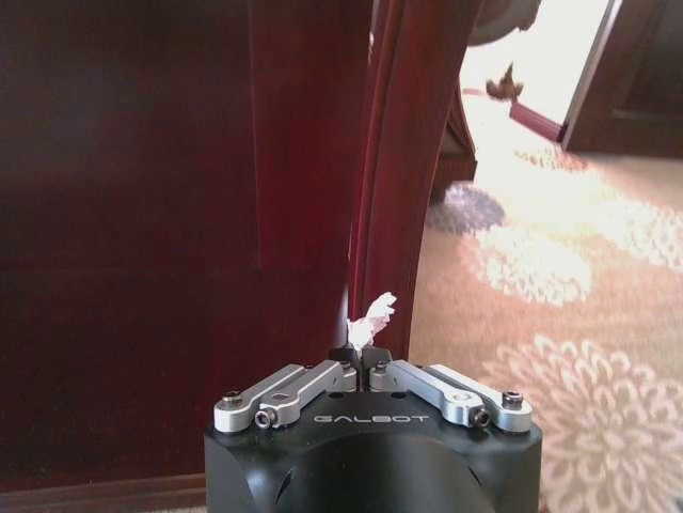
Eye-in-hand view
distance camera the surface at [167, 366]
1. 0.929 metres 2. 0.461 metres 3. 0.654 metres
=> 3
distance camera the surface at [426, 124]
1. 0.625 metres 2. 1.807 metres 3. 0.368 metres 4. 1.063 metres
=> 3
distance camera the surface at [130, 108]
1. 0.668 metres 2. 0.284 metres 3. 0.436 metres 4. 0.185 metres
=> 1
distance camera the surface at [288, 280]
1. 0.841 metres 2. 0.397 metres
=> 1
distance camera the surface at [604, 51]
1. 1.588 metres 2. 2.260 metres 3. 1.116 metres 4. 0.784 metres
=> 1
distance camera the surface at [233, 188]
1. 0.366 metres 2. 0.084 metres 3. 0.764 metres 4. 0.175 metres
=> 3
